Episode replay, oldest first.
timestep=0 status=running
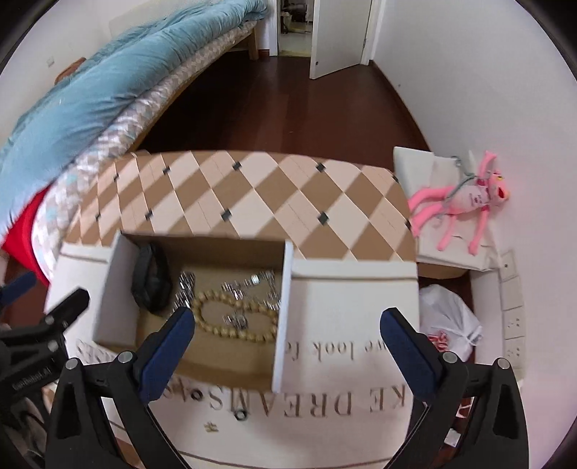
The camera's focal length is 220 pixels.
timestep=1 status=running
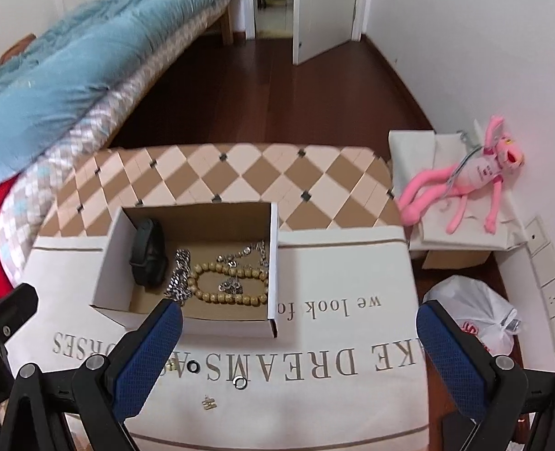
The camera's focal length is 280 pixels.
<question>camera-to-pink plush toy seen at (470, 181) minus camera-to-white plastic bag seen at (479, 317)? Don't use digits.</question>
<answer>thirteen centimetres</answer>
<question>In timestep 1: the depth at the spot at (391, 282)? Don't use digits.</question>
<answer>thirty centimetres</answer>
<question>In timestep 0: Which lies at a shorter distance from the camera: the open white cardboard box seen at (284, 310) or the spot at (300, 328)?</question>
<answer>the open white cardboard box seen at (284, 310)</answer>
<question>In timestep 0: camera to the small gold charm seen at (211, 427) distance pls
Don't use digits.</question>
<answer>sixteen centimetres</answer>
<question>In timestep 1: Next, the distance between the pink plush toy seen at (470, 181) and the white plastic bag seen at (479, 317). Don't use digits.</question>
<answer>thirty-seven centimetres</answer>
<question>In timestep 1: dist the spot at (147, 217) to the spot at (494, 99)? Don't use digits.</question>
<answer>ninety-five centimetres</answer>
